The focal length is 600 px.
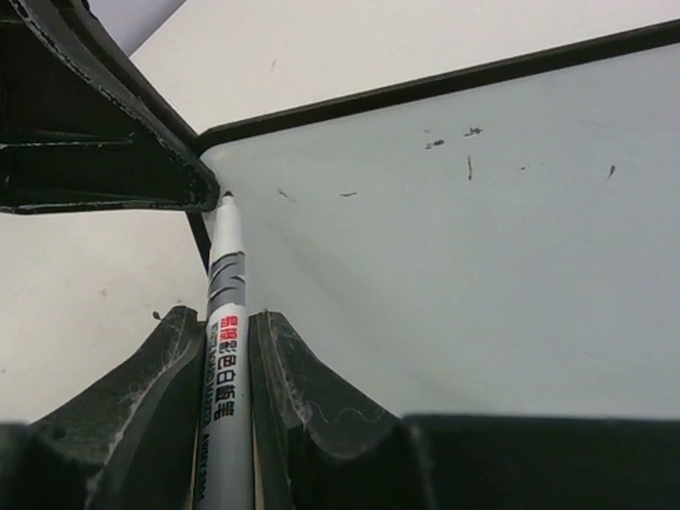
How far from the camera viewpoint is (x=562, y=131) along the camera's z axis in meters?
0.192

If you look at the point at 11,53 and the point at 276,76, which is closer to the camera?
the point at 11,53

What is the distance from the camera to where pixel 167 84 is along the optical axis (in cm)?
59.4

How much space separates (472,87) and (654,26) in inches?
1.93

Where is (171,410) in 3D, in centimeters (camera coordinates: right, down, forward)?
(-2.4, 2.2, 8.2)

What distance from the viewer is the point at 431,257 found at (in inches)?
8.43

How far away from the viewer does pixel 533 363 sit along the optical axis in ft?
0.754

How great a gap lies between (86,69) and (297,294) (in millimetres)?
108

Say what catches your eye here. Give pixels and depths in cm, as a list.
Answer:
- white marker (225, 332): 12.6 cm

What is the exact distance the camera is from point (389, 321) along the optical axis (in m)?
0.228

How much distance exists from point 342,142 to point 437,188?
0.034 meters

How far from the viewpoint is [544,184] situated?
200mm

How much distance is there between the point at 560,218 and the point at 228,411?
0.139 metres

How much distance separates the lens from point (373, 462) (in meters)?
0.039

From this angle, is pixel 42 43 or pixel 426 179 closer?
pixel 42 43

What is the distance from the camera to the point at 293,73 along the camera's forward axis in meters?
0.550

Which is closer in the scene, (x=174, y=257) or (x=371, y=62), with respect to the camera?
(x=174, y=257)

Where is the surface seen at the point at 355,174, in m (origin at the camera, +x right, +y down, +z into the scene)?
(0.004, -0.027, 0.203)
